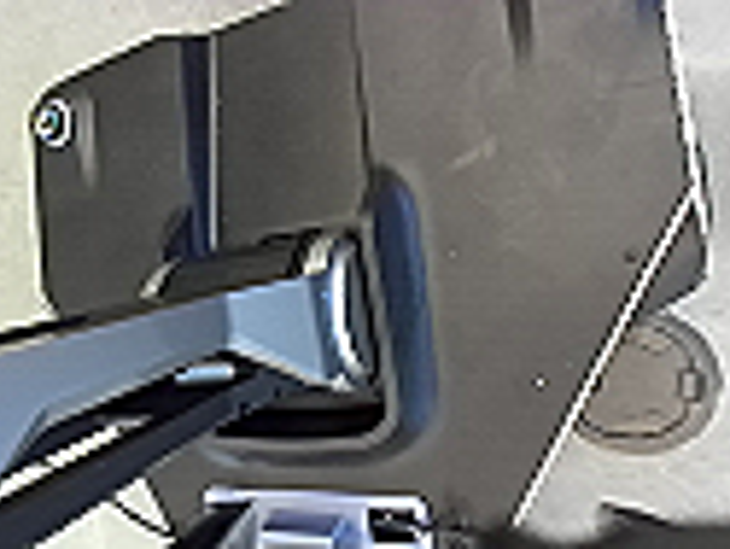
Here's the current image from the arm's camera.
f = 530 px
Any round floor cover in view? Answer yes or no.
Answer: Yes.
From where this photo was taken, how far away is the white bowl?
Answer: No white bowl visible.
